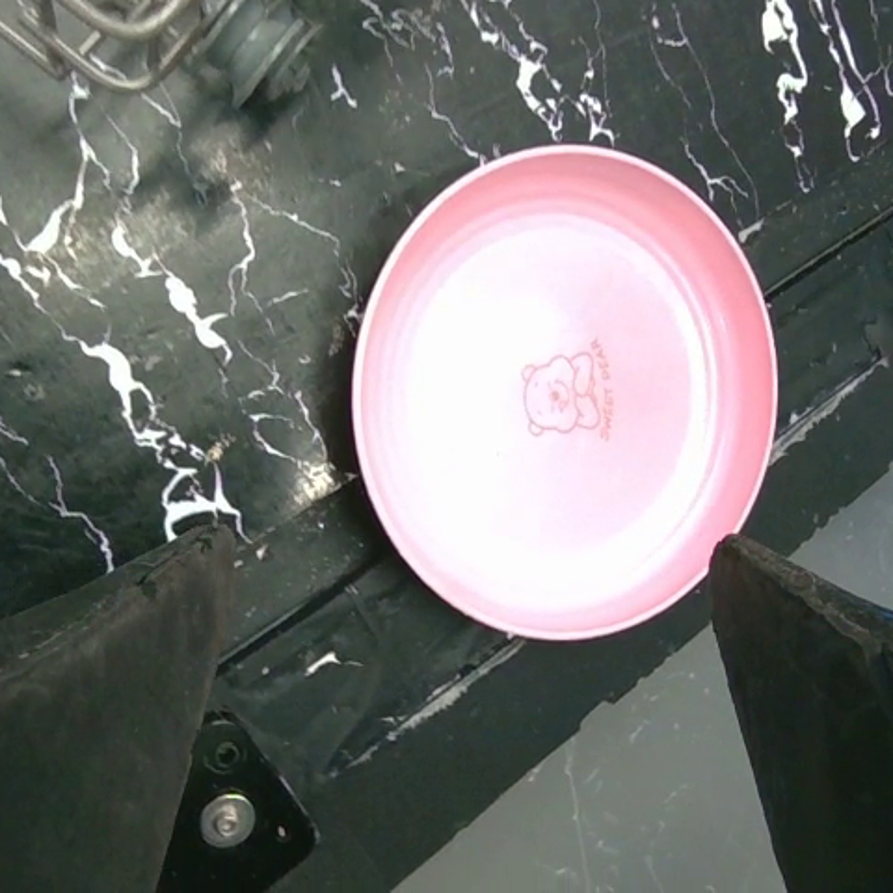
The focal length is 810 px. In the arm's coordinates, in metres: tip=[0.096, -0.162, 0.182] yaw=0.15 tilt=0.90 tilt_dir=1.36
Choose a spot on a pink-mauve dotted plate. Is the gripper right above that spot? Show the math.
Pink-mauve dotted plate: at (562, 382)
Where the gripper would land: (288, 477)
Gap right in the picture ≈ 0.117 m
Gap up in the picture ≈ 0.038 m
Picture right, in the arm's axes = (cos(yaw), sin(yaw)) = (cos(0.15), sin(0.15)) = (0.989, 0.149)
Picture up, in the arm's axes = (-sin(yaw), cos(yaw)) = (-0.149, 0.989)
Move = gap right * picture right + gap up * picture up = 0.117 * (0.989, 0.149) + 0.038 * (-0.149, 0.989) = (0.110, 0.055) m
Goal = tip + move = (0.096, -0.162) + (0.110, 0.055) = (0.206, -0.107) m
Length of the move = sqrt(0.110^2 + 0.055^2) = 0.123 m
Lined up (within 0.02 m)? 0.123 >= 0.02, so no
